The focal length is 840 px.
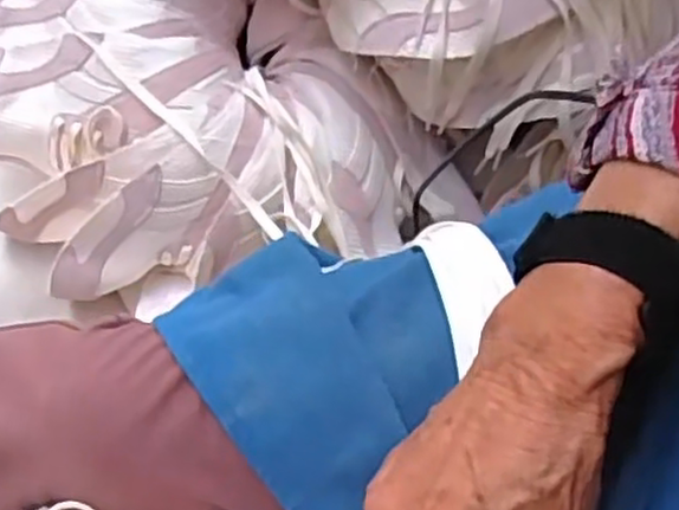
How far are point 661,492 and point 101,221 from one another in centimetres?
45.8

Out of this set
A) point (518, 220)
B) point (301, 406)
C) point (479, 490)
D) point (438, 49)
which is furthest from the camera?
point (438, 49)

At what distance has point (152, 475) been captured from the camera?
0.35 m

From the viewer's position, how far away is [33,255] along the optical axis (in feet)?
2.34

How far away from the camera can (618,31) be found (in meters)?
0.57

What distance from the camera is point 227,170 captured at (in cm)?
63.4

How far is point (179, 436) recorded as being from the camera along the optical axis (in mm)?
351

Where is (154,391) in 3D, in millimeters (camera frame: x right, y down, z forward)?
(-81, 59, 357)

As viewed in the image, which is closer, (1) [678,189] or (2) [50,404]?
(1) [678,189]

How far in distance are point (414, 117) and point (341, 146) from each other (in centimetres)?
5.8

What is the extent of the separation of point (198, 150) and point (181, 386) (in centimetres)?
30.5

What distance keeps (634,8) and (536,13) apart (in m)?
0.06

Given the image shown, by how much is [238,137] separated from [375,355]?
1.065 ft

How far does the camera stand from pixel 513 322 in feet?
0.94

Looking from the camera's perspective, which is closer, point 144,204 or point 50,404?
point 50,404

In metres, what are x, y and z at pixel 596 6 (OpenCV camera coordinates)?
(0.158, -0.151, 0.560)

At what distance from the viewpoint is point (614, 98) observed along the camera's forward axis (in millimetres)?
337

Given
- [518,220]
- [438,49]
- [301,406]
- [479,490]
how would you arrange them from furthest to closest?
[438,49] → [518,220] → [301,406] → [479,490]

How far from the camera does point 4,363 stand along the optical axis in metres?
0.43

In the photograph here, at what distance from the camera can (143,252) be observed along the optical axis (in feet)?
2.17

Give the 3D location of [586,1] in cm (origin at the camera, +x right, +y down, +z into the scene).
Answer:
(15.2, -15.4, 55.9)

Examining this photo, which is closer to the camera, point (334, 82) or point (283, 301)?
point (283, 301)

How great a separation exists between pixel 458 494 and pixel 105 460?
17.3cm
